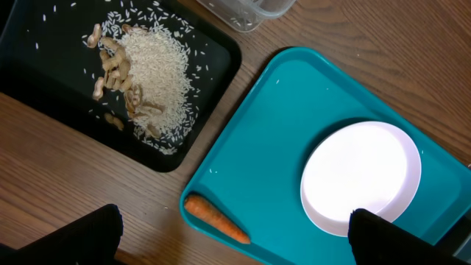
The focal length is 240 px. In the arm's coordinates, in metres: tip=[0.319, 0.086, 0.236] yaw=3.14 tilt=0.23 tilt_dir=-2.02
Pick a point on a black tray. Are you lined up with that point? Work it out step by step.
Black tray: at (45, 77)
Spot straight below the gripper: (218, 114)
Gap right in the picture: about -0.217 m
Gap up in the picture: about 0.049 m
Picture right, in the arm's axes = (cos(yaw), sin(yaw)) = (cos(3.14), sin(3.14)) = (-1.000, 0.002)
Picture up, in the arm's axes = (-sin(yaw), cos(yaw)) = (-0.002, -1.000)
Move = gap right * picture right + gap up * picture up = -0.217 * (-1.000, 0.002) + 0.049 * (-0.002, -1.000) = (0.217, -0.049) m
Target = tip + move = (0.319, 0.086) + (0.217, -0.049) = (0.536, 0.037) m
Distance to move = sqrt(0.217^2 + (-0.049)^2) = 0.222 m
Lined up (within 0.02 m)? 0.222 >= 0.02, so no
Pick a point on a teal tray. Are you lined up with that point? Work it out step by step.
Teal tray: at (305, 100)
Spot straight below the gripper: (218, 114)
Gap right in the picture: about 0.120 m
Gap up in the picture: about 0.019 m
Picture right, in the arm's axes = (cos(yaw), sin(yaw)) = (cos(3.14), sin(3.14)) = (-1.000, 0.002)
Picture up, in the arm's axes = (-sin(yaw), cos(yaw)) = (-0.002, -1.000)
Move = gap right * picture right + gap up * picture up = 0.120 * (-1.000, 0.002) + 0.019 * (-0.002, -1.000) = (-0.120, -0.019) m
Target = tip + move = (0.319, 0.086) + (-0.120, -0.019) = (0.199, 0.067) m
Distance to move = sqrt((-0.120)^2 + (-0.019)^2) = 0.121 m
Lined up (within 0.02 m)? 0.121 >= 0.02, so no
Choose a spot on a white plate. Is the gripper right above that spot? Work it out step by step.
White plate: at (363, 168)
Spot straight below the gripper: (218, 114)
Gap right in the picture: about 0.221 m
Gap up in the picture: about -0.084 m
Picture right, in the arm's axes = (cos(yaw), sin(yaw)) = (cos(3.14), sin(3.14)) = (-1.000, 0.002)
Picture up, in the arm's axes = (-sin(yaw), cos(yaw)) = (-0.002, -1.000)
Move = gap right * picture right + gap up * picture up = 0.221 * (-1.000, 0.002) + (-0.084) * (-0.002, -1.000) = (-0.221, 0.084) m
Target = tip + move = (0.319, 0.086) + (-0.221, 0.084) = (0.098, 0.170) m
Distance to move = sqrt((-0.221)^2 + 0.084^2) = 0.236 m
Lined up (within 0.02 m)? 0.236 >= 0.02, so no
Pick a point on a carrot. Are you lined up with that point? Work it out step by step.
Carrot: at (199, 206)
Spot straight below the gripper: (218, 114)
Gap right in the picture: about -0.030 m
Gap up in the picture: about -0.129 m
Picture right, in the arm's axes = (cos(yaw), sin(yaw)) = (cos(3.14), sin(3.14)) = (-1.000, 0.002)
Picture up, in the arm's axes = (-sin(yaw), cos(yaw)) = (-0.002, -1.000)
Move = gap right * picture right + gap up * picture up = -0.030 * (-1.000, 0.002) + (-0.129) * (-0.002, -1.000) = (0.030, 0.129) m
Target = tip + move = (0.319, 0.086) + (0.030, 0.129) = (0.349, 0.215) m
Distance to move = sqrt(0.030^2 + 0.129^2) = 0.132 m
Lined up (within 0.02 m)? 0.132 >= 0.02, so no
